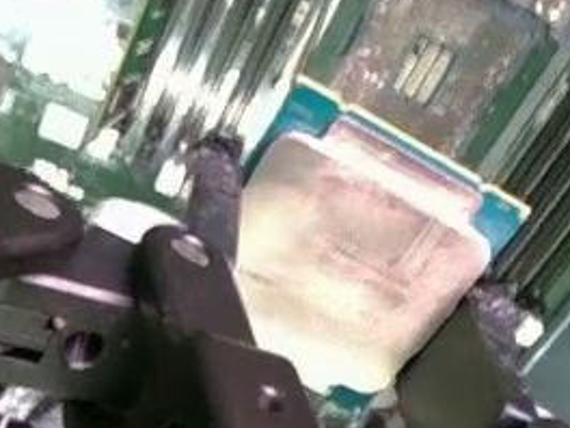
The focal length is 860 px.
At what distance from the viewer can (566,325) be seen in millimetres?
307

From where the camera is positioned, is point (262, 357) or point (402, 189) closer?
point (262, 357)

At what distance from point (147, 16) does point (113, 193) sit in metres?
0.07

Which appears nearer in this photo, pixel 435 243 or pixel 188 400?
pixel 188 400

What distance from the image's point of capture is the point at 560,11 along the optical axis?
0.855ft

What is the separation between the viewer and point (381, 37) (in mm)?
267

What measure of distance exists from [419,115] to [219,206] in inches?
6.30

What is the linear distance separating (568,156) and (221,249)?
0.19 m

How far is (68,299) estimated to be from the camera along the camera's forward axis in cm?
9.9

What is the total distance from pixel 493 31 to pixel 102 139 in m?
0.12

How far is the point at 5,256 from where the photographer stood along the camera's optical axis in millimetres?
94

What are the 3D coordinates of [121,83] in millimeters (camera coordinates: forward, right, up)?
(251, -47, 37)

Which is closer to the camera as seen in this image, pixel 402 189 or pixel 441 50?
pixel 402 189

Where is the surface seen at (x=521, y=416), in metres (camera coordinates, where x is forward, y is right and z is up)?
(0.124, 0.035, -0.030)

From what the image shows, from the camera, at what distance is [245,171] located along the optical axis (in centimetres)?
14.3

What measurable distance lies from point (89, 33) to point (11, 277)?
0.19 m

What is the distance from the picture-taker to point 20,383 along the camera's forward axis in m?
0.10

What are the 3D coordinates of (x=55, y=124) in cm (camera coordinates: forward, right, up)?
(28.5, -7.5, 2.9)

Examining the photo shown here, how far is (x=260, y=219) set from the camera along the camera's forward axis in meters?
0.14

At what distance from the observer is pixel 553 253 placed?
0.30m

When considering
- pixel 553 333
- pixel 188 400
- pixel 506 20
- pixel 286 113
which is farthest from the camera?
pixel 553 333

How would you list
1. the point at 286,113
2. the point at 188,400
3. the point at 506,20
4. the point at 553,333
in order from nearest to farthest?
1. the point at 188,400
2. the point at 286,113
3. the point at 506,20
4. the point at 553,333
